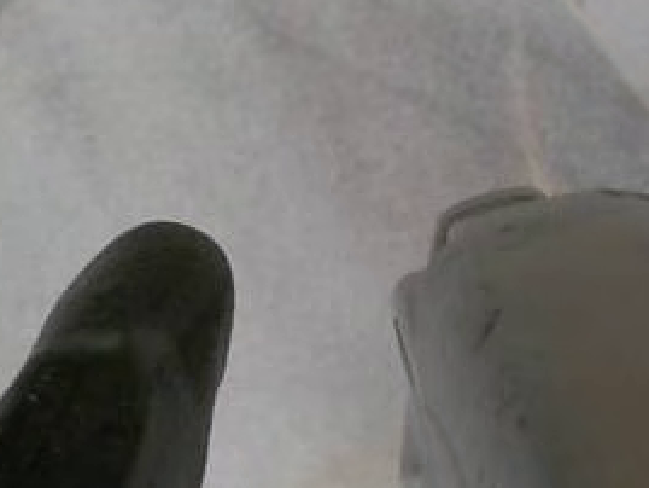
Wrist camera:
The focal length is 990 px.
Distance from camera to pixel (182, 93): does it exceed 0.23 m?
yep
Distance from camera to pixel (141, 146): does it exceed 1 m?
nope
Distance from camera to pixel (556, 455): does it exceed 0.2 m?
nope
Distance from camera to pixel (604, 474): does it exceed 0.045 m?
yep
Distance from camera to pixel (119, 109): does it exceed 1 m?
nope
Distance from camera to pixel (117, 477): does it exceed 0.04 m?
yep
